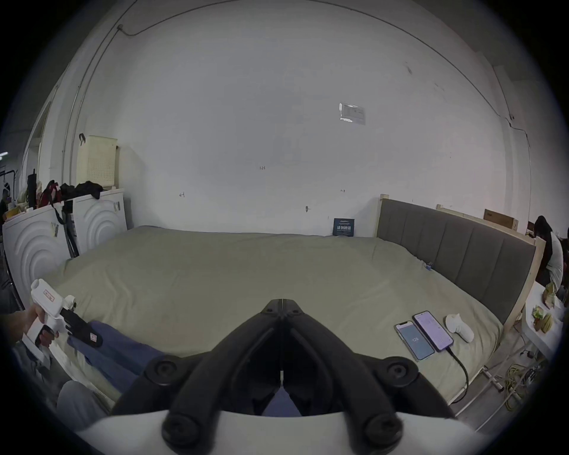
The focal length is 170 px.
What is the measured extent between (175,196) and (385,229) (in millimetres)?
1638

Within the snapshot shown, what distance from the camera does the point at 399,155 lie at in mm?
1157

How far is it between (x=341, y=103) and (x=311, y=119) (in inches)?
12.21

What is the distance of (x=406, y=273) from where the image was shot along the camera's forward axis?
0.605 meters

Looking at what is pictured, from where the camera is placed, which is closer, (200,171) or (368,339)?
(368,339)

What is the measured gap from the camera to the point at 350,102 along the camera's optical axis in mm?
1038

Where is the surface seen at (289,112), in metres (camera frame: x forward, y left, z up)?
(1.055, -0.041, 0.848)

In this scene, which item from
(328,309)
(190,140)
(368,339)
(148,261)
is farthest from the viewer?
(190,140)

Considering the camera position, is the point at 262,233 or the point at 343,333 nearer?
the point at 343,333

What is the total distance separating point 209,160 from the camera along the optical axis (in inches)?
43.85

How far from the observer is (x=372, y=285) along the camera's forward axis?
564mm

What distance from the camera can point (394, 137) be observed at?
1.117 m

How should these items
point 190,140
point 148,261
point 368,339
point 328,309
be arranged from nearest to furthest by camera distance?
point 368,339 < point 328,309 < point 148,261 < point 190,140

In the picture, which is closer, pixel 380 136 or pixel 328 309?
pixel 328 309

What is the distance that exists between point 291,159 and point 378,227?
2.787 ft

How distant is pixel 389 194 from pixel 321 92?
100.2cm

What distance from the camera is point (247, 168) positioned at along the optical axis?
1148 mm

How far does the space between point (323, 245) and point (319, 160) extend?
0.629m

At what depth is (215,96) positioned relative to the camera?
3.215 feet

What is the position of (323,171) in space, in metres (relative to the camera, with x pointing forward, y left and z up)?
(1.180, -0.286, 0.415)

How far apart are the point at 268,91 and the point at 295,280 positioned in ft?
4.241

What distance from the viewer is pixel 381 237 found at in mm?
1144

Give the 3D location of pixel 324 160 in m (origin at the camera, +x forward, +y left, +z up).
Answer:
(1.159, -0.292, 0.498)
